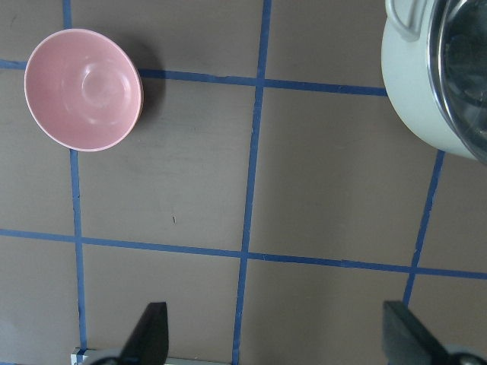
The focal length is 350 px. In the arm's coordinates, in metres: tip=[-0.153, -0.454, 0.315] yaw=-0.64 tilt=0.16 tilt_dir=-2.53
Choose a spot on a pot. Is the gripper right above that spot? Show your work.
Pot: at (435, 38)
Where the gripper would land: (266, 165)
Error right in the picture ≈ 0.143 m
Error up in the picture ≈ 0.139 m
Picture right, in the arm's axes = (cos(yaw), sin(yaw)) = (cos(-0.64), sin(-0.64)) = (0.802, -0.597)
Picture up, in the arm's axes = (-sin(yaw), cos(yaw)) = (0.597, 0.802)
Move = error right × picture right + error up × picture up = 0.143 × (0.802, -0.597) + 0.139 × (0.597, 0.802) = (0.198, 0.026) m
New position = tip + move = (-0.153, -0.454) + (0.198, 0.026) = (0.045, -0.428) m
Distance to move = √(0.198² + 0.026²) = 0.200 m
Lined up (within 0.02 m)? 0.200 ≥ 0.02, so no
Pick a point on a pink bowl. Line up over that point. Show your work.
Pink bowl: at (84, 85)
Where the gripper would land: (266, 165)
Error right in the picture ≈ -0.226 m
Error up in the picture ≈ 0.105 m
Picture right, in the arm's axes = (cos(yaw), sin(yaw)) = (cos(-0.64), sin(-0.64)) = (0.802, -0.597)
Picture up, in the arm's axes = (-sin(yaw), cos(yaw)) = (0.597, 0.802)
Move = error right × picture right + error up × picture up = -0.226 × (0.802, -0.597) + 0.105 × (0.597, 0.802) = (-0.119, 0.219) m
New position = tip + move = (-0.153, -0.454) + (-0.119, 0.219) = (-0.272, -0.235) m
Distance to move = √((-0.119)² + 0.219²) = 0.249 m
Lined up before the move (within 0.02 m)? 0.249 ≥ 0.02, so no
